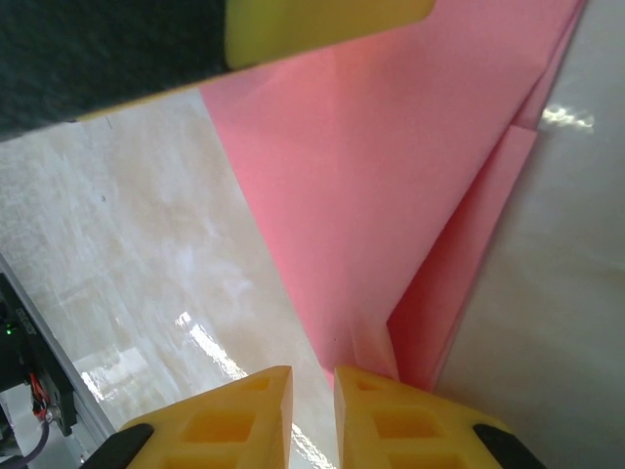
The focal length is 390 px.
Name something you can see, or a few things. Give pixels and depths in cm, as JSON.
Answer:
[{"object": "paper", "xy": [391, 176], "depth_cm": 7.7}]

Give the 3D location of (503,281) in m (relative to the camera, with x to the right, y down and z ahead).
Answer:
(0.033, 0.008, 0.066)

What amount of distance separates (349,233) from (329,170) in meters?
0.01

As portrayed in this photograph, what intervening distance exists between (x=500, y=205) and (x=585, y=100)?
0.062ft

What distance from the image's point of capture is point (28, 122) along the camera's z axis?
3.0cm

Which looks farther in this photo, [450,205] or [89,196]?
[89,196]

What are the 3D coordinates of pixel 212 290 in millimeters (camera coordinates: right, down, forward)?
(-34, 18, 131)

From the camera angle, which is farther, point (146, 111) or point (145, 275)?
point (145, 275)

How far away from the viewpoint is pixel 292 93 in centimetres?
8.8

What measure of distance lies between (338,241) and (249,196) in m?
0.03

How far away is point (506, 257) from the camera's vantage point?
65 mm

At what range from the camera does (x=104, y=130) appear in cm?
15.9

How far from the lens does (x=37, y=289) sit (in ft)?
1.03

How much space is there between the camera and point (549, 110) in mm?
56

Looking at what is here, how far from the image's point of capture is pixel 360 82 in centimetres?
7.6

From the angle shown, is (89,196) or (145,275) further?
(89,196)

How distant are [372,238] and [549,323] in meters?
0.04

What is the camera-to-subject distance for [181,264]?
14.1cm
